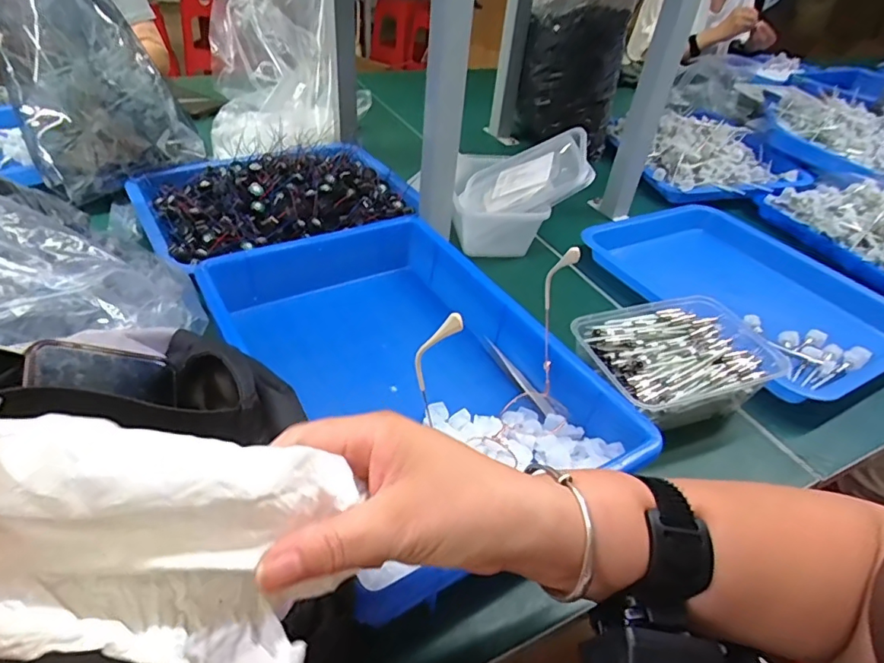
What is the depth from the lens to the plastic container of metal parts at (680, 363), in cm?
48.6
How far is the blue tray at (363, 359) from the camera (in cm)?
46.9
